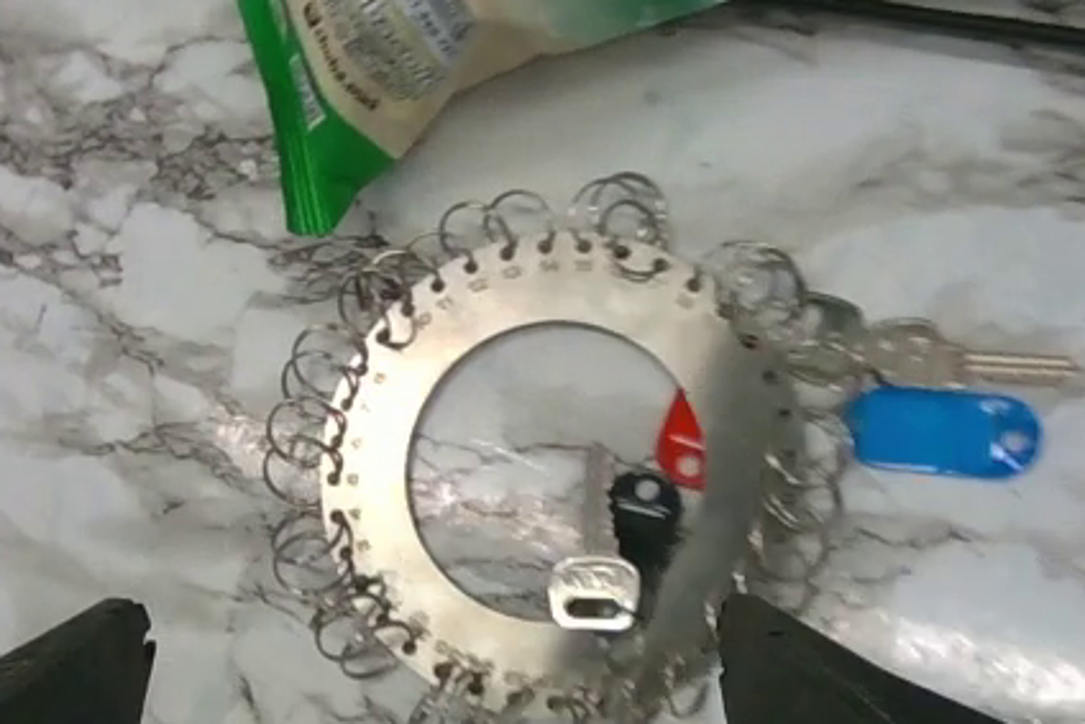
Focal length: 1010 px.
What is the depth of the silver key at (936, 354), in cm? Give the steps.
Real size ≈ 4.8 cm
Opposite edges: (858, 354), (1047, 354)
Size in pixels = 1047 - 858 = 189 px
Distance = focal length × real size / size in pixels = 1010 × 4.8 / 189 = 25.7 cm
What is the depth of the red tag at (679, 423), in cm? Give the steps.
Real size ≈ 2.7 cm
Opposite edges: (679, 390), (679, 484)
Size in pixels = 484 - 390 = 94 px
Distance = focal length × real size / size in pixels = 1010 × 2.7 / 94 = 29.0 cm
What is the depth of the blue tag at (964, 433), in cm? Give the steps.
Real size ≈ 4.8 cm
Opposite edges: (847, 426), (1041, 439)
Size in pixels = √((1041 - 847)² + (439 - 426)²) = 194 px
Distance = focal length × real size / size in pixels = 1010 × 4.8 / 194 = 25.0 cm
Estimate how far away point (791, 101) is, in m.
0.290
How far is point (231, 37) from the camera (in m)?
0.338
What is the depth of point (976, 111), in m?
0.278
